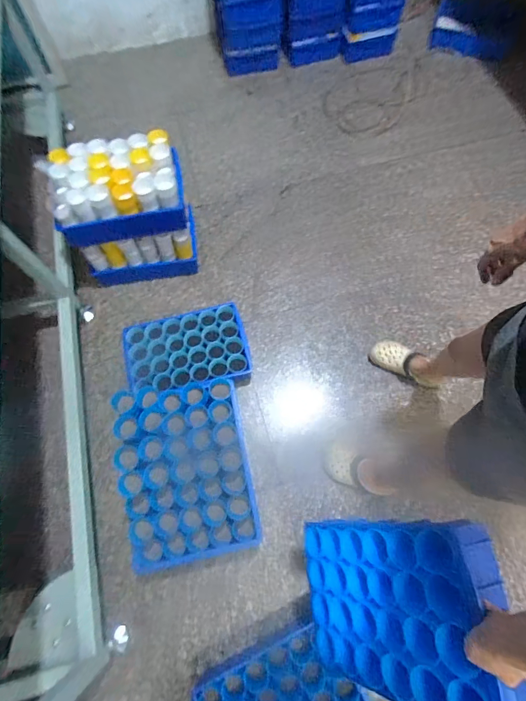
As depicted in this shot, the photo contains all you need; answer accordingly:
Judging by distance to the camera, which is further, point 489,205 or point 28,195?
point 28,195

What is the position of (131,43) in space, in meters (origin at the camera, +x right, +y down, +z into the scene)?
(-0.770, -1.803, 2.076)

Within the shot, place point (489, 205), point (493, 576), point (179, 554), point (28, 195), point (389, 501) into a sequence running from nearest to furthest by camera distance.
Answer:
point (493, 576)
point (179, 554)
point (389, 501)
point (489, 205)
point (28, 195)

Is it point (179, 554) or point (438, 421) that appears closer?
point (179, 554)

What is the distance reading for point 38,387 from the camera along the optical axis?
133.5 cm

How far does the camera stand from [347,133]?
1.655 meters

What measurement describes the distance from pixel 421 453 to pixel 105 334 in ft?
4.011

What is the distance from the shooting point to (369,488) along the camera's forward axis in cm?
112.7

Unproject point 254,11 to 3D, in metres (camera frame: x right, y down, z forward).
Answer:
(-0.040, -1.596, 1.655)

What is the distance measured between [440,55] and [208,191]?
139.5 centimetres

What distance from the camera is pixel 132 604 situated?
108.2 centimetres

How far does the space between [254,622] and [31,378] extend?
1.134 meters

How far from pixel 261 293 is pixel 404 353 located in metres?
0.574

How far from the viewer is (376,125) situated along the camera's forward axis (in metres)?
1.652

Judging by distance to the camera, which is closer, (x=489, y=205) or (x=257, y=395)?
(x=257, y=395)

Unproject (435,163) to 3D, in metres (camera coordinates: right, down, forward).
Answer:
(0.782, -0.848, 1.590)

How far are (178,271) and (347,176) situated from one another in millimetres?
861

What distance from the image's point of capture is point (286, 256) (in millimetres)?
1427

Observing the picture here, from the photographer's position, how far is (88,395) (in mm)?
1288

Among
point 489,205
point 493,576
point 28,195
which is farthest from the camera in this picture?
point 28,195

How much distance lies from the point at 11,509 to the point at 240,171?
158.9 cm

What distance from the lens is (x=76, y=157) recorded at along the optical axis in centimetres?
117.4

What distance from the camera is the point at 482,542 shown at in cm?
57.6
